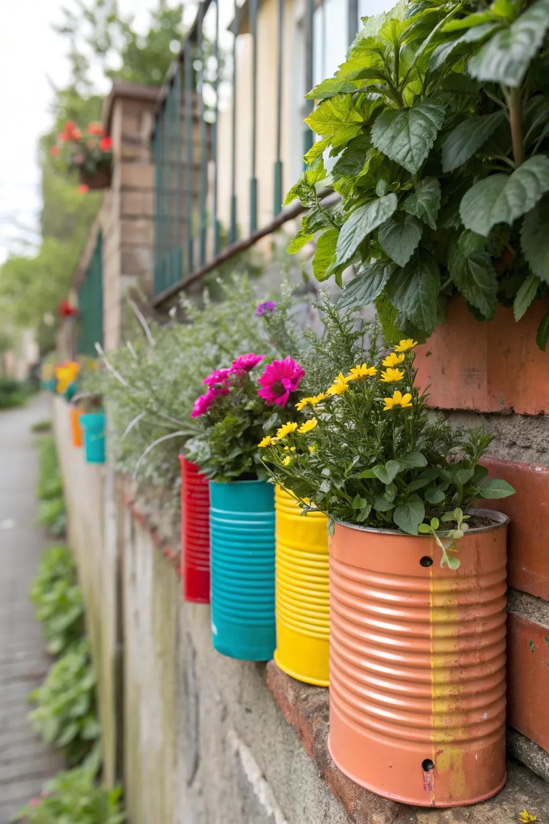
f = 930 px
width of the ribbed metal can seen at <420, 663>:
0.078 m
physical length of the yellow tin can planter seen at <302, 591>:
0.105 m
distance between the yellow tin can planter seen at <302, 591> and the teal tin can seen at <243, 569>:
0.078 m
the teal tin can seen at <243, 569> major axis length:
0.113 m
farther from viewpoint the yellow tin can planter seen at <302, 591> vs the ribbed metal can seen at <420, 663>:
the yellow tin can planter
max dimension of the ribbed metal can seen at <420, 663>:
0.120 m
